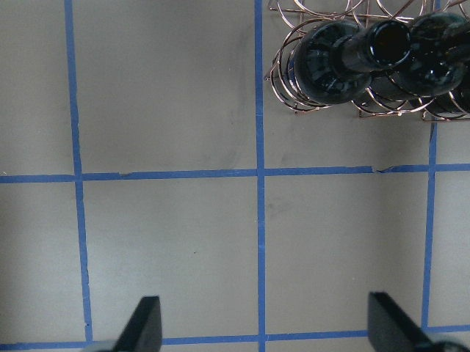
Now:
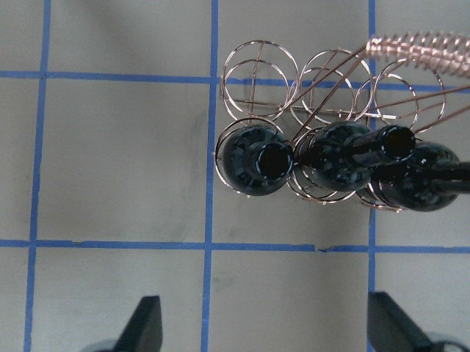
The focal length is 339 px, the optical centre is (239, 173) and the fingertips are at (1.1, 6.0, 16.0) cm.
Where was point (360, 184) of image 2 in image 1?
[445, 87]
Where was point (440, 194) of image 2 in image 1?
out of view
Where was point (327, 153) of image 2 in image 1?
[415, 51]
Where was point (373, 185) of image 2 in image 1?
[454, 92]
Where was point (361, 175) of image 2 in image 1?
[452, 76]
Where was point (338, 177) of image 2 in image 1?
[426, 77]
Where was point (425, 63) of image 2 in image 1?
out of view
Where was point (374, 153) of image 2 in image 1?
out of view
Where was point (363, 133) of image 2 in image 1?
[457, 21]
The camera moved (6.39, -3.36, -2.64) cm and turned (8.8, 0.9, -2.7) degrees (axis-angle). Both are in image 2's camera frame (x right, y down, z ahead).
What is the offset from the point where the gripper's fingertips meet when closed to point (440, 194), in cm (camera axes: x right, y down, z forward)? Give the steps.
In image 1: out of view, so can't triangulate
Depth ≈ 31.4 cm
Right of the camera = (x − centre x) × depth ÷ focal length = (440 − 239) × 31.4 ÷ 339 = 18.6 cm
Down from the camera = (y − centre y) × depth ÷ focal length = (194 − 173) × 31.4 ÷ 339 = 1.9 cm
From the fingertips = (right, down, depth) − fingertips = (18.6, 1.9, 31.4) − (1.1, 6.0, 16.0) = (17.5, -4.1, 15.4) cm
Would the fingertips close on that exact spot? no
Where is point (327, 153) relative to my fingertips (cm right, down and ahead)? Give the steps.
In image 1: (415, 51)
Lens distortion: small
With the camera's turn undone = (415, 51) rotated by (-8.8, -0.9, 2.7) degrees = (406, 116)
Parallax in x = 406 − 327 = 79 px
Pixels from centre = 406 − 239 = 167 px
Depth = (focal length × move right − pixels from centre × move ahead) ÷ parallax = (339 × 6.39 − 167 × (-2.64)) ÷ 79 = (2166.21 − (-440.88)) ÷ 79 = 2607.09 ÷ 79 = 33.0 cm
Right of the camera = (x − centre x) × depth ÷ focal length = (327 − 239) × 33.0 ÷ 339 = 8.6 cm
Down from the camera = (y − centre y) × depth ÷ focal length = (153 − 173) × 33.0 ÷ 339 = -1.9 cm
From the fingertips = (right, down, depth) − fingertips = (8.6, -1.9, 33.0) − (1.1, 6.0, 16.0) = (7.5, -7.9, 17.0) cm
Would the fingertips close on that exact spot? no
